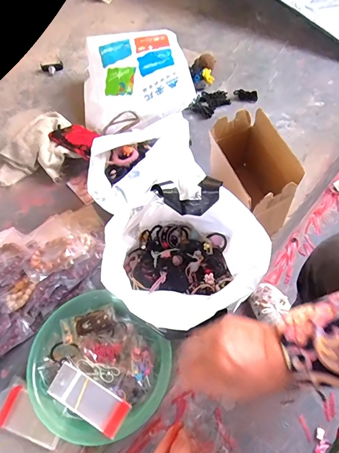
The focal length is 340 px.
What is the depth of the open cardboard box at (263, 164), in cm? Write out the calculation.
Endpoints: (215, 122), (292, 201)
Physical size ≈ 23.1 cm
Apparent size = √((292 - 215)² + (201 - 122)²) = 110 px
Distance = focal length · physical size / apparent size = 340 · 23.1 / 110 = 71.4 cm
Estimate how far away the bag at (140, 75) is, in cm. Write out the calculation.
Endpoints: (83, 87), (195, 88)
Physical size ≈ 29.8 cm
Apparent size = √((195 - 83)² + (88 - 87)²) = 112 px
Distance = focal length · physical size / apparent size = 340 · 29.8 / 112 = 90.5 cm
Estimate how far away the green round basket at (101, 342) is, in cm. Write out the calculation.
Endpoints: (98, 290), (98, 446)
Physical size ≈ 26.8 cm
Apparent size = 446 - 290 = 156 px
Distance = focal length · physical size / apparent size = 340 · 26.8 / 156 = 58.4 cm
